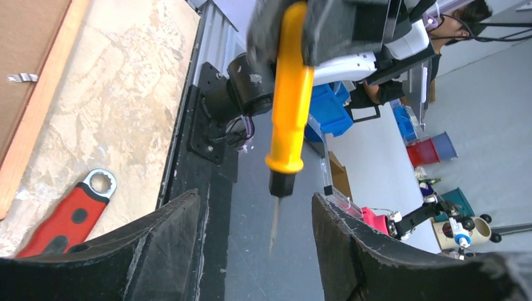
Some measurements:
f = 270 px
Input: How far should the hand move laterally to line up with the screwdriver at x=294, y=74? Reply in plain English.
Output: In the left-right direction, the screwdriver at x=294, y=74 is displaced from the claw by 0.018 meters to the right.
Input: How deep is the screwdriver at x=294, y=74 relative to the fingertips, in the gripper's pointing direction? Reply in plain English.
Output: Along where the gripper points, the separation between its tips and the screwdriver at x=294, y=74 is 0.017 meters.
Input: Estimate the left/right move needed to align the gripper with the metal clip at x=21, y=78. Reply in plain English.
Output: Relative to the jaws, the side-to-side position of the metal clip at x=21, y=78 is 0.218 meters to the left.
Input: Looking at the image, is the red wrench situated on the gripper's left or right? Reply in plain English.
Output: Measured against the claw, the red wrench lies left.
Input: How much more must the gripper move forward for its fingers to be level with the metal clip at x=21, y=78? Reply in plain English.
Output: Looking down the gripper's axis, the fingertips are behind the metal clip at x=21, y=78 by 0.132 meters.
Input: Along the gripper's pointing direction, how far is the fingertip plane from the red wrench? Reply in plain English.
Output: Projected onto the approach axis, the distance from the fingertips to the red wrench comes to 0.020 meters.
